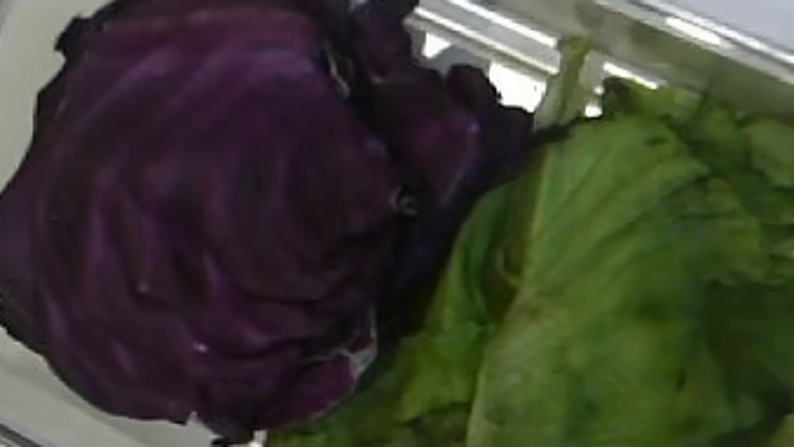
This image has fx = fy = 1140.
The span of the cabbage from edge to edge is 0.094 metres.
The distance from the camera to the cabbage is 0.226 metres.
